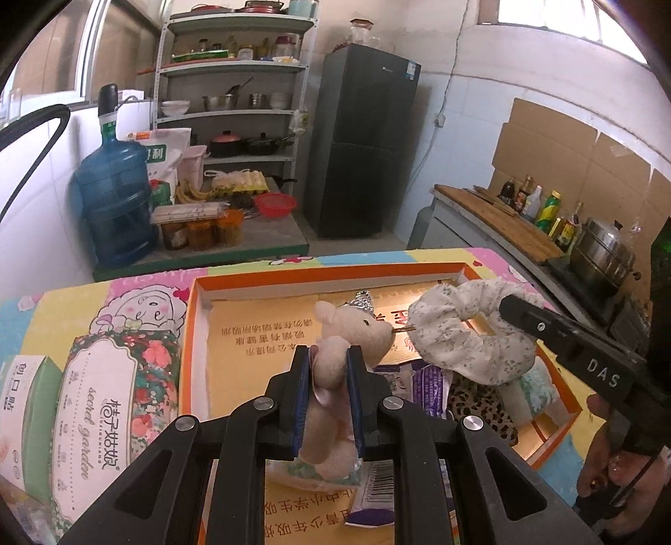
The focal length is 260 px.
excess range of point 403,177 relative to the floral scrunchie near 470,340 (cm): 178.6
closest to lens, point 174,217 or the purple packet near 424,386: purple packet near 424,386
nearest to cam (point 459,110|the green tissue pack near 535,388): green tissue pack near 535,388
the orange tray near 260,279/point 143,232 farther from lens: point 143,232
distance from camera to point 289,91 (cm): 156.4
